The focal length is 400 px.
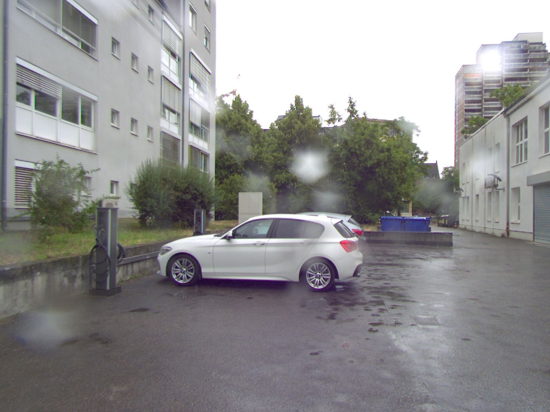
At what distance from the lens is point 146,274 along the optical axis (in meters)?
9.24

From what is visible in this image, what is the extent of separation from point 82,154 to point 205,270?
1079cm

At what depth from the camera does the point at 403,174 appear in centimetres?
2790

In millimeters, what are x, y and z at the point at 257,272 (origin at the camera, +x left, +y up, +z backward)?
(327, -1243, -7785)

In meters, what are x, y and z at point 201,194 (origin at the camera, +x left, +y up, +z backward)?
(2.72, 0.40, -15.22)

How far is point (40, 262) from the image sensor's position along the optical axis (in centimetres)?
628

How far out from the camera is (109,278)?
7.20m

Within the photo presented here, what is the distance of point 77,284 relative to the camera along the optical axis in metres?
7.04

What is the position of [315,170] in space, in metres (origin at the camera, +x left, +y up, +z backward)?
(-2.89, 2.40, -27.82)

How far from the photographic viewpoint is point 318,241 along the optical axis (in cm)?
763

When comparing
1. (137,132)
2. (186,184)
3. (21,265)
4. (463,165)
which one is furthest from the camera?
(463,165)

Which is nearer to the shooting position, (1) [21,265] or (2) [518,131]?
(1) [21,265]

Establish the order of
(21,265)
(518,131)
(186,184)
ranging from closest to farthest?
(21,265) → (186,184) → (518,131)

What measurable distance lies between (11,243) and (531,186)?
2520cm

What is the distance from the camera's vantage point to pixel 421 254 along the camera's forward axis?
14.1 metres

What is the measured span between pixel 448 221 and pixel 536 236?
2419cm

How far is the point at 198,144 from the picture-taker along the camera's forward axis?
2962 centimetres

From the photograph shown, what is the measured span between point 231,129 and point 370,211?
1984 centimetres

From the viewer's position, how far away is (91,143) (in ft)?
56.3

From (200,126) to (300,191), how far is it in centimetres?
895

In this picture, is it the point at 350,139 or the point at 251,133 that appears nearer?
the point at 350,139

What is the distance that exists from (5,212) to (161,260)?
7203 mm
